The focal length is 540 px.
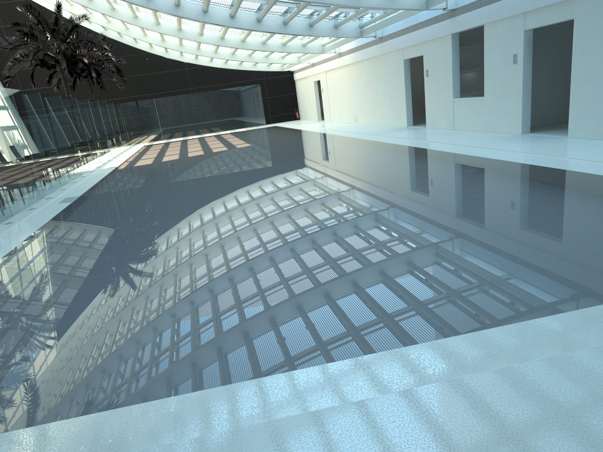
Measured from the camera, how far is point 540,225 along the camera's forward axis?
588 centimetres

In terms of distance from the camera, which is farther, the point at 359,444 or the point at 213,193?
the point at 213,193

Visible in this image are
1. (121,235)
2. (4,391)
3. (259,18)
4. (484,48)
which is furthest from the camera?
(259,18)

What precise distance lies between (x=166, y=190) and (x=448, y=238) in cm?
865

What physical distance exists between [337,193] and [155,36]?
25.9 metres

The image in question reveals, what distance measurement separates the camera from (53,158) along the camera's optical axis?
54.2 feet

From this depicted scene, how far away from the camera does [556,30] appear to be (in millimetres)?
14495

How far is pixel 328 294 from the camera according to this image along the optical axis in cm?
464

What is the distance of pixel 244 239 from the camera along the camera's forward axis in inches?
279

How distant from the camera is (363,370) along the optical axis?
3218 mm

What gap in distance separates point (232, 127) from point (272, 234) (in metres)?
32.5

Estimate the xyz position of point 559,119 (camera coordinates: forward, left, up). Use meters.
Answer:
(14.99, -6.83, 2.77)

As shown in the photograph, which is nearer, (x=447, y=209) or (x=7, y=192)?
(x=447, y=209)

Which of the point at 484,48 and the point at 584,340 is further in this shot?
the point at 484,48

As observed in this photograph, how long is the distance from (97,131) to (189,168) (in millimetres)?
10488

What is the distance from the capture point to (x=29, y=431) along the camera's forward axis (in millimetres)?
3033

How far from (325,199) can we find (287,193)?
136cm

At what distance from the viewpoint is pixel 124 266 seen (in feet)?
21.6

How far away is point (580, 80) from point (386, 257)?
829 centimetres

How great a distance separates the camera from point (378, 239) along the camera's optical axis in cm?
622

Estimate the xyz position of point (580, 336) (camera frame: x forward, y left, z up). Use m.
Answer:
(3.26, -1.73, -0.67)

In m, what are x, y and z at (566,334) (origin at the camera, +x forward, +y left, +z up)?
(3.32, -1.67, -0.67)

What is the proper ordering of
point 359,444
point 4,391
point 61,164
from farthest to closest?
1. point 61,164
2. point 4,391
3. point 359,444
